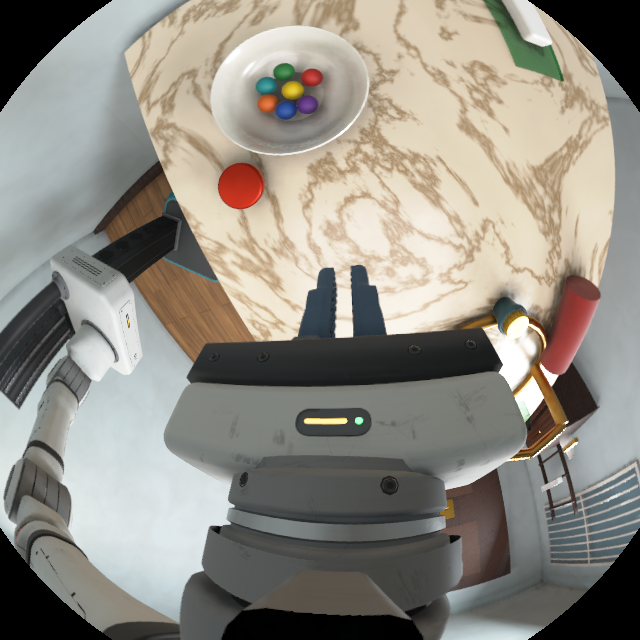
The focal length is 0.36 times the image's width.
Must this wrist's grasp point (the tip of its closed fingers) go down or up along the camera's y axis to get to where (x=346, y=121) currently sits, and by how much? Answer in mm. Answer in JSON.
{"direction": "up", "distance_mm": 193}

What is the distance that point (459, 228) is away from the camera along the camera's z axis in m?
0.294

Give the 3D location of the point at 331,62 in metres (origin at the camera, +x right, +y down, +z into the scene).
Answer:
(0.014, -0.317, 0.153)

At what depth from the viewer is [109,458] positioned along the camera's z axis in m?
0.893

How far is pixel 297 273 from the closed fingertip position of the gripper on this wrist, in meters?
0.225

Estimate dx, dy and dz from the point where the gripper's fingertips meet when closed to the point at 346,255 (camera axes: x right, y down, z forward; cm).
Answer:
(2.5, -7.1, 18.6)

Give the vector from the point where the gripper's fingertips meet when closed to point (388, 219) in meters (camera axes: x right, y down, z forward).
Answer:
(0.083, -0.118, 0.144)

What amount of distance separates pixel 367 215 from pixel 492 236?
22.0 cm

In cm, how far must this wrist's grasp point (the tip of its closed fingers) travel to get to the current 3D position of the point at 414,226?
22.1

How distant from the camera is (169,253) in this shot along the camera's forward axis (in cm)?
101.2

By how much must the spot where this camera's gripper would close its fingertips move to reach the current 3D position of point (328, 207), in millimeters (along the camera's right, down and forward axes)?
(-5, -132, 142)

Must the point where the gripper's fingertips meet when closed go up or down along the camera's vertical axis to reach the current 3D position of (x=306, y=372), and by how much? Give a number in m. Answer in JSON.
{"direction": "down", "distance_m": 0.045}

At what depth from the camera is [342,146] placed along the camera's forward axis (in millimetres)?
245

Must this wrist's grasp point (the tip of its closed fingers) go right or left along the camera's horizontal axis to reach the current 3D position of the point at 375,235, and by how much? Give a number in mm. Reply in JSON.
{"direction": "right", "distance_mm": 66}

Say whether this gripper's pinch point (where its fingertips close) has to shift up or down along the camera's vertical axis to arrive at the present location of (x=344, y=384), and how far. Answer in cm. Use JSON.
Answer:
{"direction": "down", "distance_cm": 4.8}

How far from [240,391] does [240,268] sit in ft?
1.140

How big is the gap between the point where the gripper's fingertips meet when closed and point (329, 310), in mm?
53

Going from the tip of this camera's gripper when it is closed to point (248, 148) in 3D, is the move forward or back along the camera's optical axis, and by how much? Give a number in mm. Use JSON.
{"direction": "forward", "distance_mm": 44}

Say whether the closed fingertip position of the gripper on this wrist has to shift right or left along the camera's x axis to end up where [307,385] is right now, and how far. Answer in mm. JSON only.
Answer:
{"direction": "left", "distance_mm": 20}

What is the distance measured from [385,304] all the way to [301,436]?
37.0 cm
